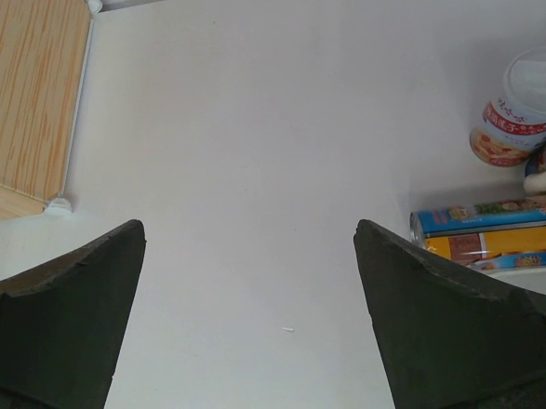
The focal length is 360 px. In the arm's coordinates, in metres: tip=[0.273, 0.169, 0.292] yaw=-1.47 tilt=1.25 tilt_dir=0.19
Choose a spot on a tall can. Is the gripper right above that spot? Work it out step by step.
Tall can: pixel (512, 129)
Spot straight below the gripper: (317, 282)
Gap right in the image ≈ 0.196 m
Gap up in the image ≈ 0.125 m
Image right, in the arm's axes = (cos(yaw), sin(yaw)) = (cos(-1.47), sin(-1.47)) = (0.101, -0.995)
Image up, in the arm's axes = (-sin(yaw), cos(yaw)) = (0.995, 0.101)
Move = gap right × image right + gap up × image up = 0.196 × (0.101, -0.995) + 0.125 × (0.995, 0.101) = (0.144, -0.182) m
Goal = tip + move = (0.273, 0.169) + (0.144, -0.182) = (0.417, -0.013) m
Distance to move = √(0.144² + (-0.182)²) = 0.232 m
Lined up (within 0.02 m)? 0.232 ≥ 0.02, so no
